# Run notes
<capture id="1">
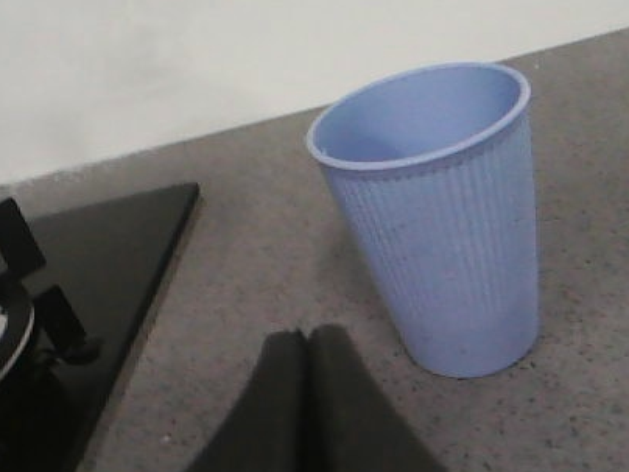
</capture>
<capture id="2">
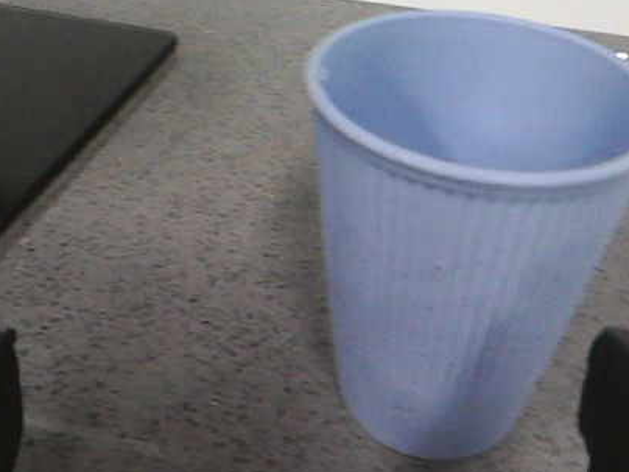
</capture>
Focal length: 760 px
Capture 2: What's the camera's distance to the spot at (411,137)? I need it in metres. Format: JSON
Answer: {"answer_m": 0.219}
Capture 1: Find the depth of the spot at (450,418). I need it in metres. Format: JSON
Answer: {"answer_m": 0.290}
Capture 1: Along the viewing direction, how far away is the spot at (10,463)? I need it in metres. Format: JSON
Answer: {"answer_m": 0.334}
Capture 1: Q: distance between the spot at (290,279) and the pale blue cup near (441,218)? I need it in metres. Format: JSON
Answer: {"answer_m": 0.161}
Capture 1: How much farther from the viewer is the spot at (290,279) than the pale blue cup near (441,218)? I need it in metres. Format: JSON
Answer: {"answer_m": 0.148}
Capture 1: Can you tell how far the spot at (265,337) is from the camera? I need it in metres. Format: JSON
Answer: {"answer_m": 0.365}
